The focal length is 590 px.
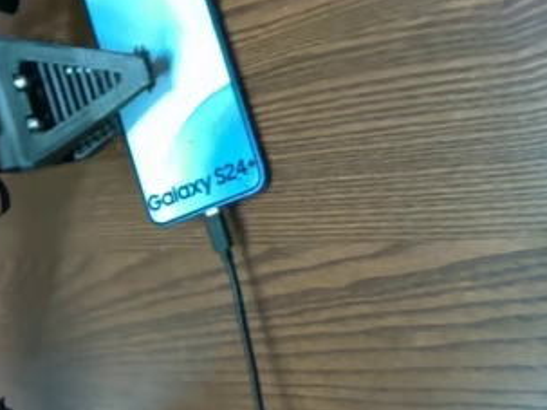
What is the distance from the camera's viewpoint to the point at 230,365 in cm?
34.5

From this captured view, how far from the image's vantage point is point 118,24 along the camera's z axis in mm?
345

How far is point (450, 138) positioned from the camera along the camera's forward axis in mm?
237

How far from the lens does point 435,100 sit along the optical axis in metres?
0.24

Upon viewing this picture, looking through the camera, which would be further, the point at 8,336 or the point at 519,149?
the point at 8,336

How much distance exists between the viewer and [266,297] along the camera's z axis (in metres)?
0.32

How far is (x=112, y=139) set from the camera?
15.43 inches

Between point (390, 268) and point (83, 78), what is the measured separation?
181 millimetres

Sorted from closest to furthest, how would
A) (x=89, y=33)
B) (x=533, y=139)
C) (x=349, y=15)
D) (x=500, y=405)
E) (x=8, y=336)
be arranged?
(x=533, y=139) < (x=500, y=405) < (x=349, y=15) < (x=89, y=33) < (x=8, y=336)

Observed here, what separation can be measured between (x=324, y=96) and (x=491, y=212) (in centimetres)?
9.6

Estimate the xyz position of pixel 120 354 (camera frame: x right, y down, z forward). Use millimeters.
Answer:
(-108, 106, 422)

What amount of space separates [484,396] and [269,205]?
140mm

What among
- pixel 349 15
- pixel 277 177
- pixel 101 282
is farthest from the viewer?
pixel 101 282

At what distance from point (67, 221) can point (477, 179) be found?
0.32 metres

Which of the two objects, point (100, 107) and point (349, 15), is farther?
point (100, 107)

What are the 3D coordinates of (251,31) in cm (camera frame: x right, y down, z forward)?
(-1.0, -8.7, 30.2)

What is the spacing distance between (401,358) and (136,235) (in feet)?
0.66

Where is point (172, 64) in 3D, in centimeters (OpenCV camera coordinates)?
(-5.4, -7.6, 32.6)

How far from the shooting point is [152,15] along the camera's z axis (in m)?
0.33

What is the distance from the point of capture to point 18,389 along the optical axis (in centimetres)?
54.1

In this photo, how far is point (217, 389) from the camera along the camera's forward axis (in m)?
0.36

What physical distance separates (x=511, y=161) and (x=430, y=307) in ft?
0.24

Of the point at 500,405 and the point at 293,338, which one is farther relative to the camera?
the point at 293,338
